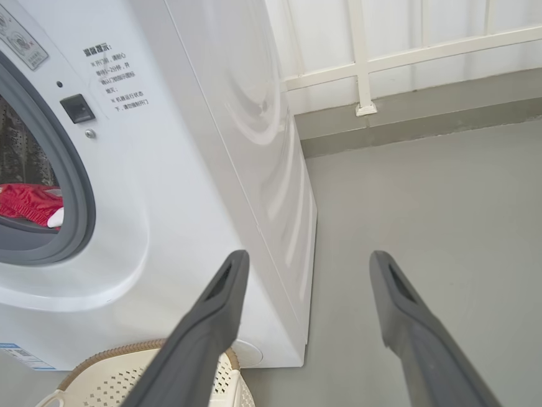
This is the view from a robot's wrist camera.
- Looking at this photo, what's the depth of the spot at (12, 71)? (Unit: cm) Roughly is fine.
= 28
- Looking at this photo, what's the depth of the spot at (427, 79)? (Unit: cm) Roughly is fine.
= 114
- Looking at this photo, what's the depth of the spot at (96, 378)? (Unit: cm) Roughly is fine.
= 49
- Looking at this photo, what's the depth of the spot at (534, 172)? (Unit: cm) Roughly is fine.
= 74
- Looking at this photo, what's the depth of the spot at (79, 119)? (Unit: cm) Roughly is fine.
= 30
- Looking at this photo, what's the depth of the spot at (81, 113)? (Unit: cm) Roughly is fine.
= 29
